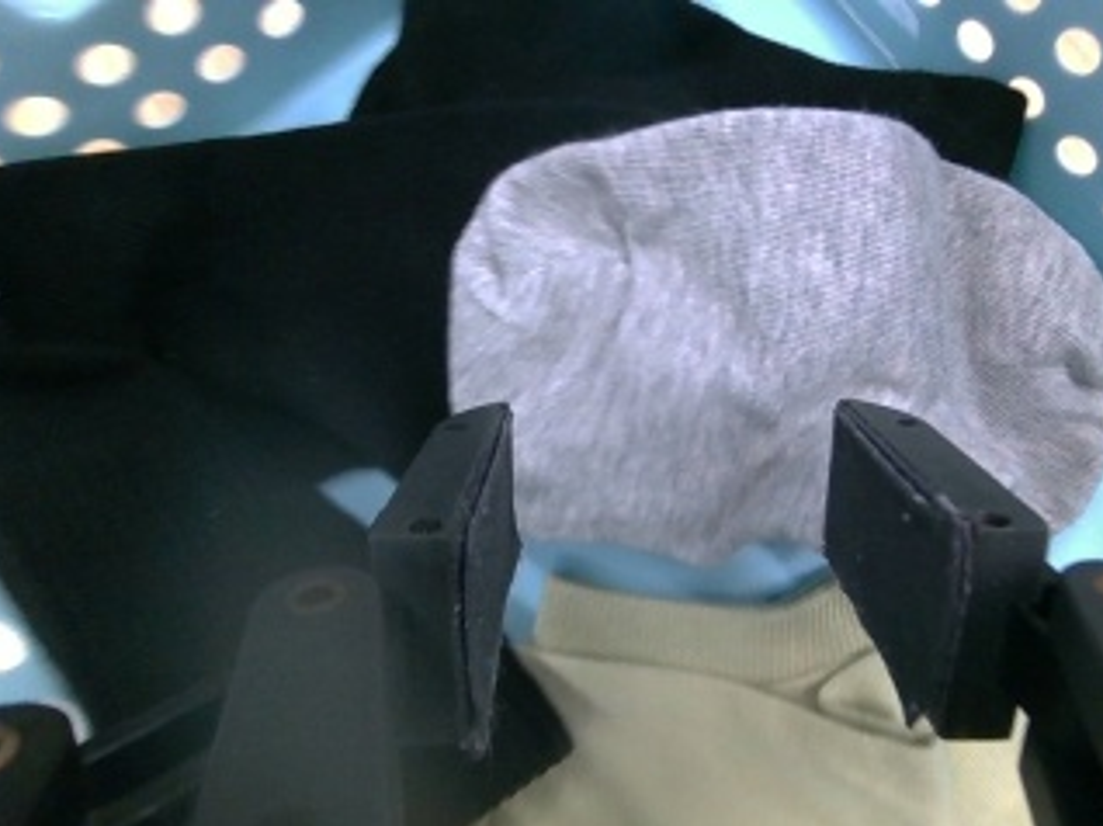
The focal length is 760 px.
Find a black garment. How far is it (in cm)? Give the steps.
Location: (646, 53)
Endpoints: (395, 47), (1020, 105)
Apparent span = √((1020 − 395)² + (105 − 47)²) = 628 px
True span ≈ 12.4 cm
Depth = focal length × true span / apparent span = 760 × 12.4 / 628 = 15.0 cm
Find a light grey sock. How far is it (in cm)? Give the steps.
Location: (737, 268)
Endpoints: (766, 111), (810, 543)
Apparent span = √((810 − 766)² + (543 − 111)²) = 434 px
True span ≈ 7.3 cm
Depth = focal length × true span / apparent span = 760 × 7.3 / 434 = 12.8 cm
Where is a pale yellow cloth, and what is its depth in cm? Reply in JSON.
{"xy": [726, 702], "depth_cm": 15.0}
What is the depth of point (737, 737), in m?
0.15
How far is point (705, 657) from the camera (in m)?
0.15
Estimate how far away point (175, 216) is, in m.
0.15
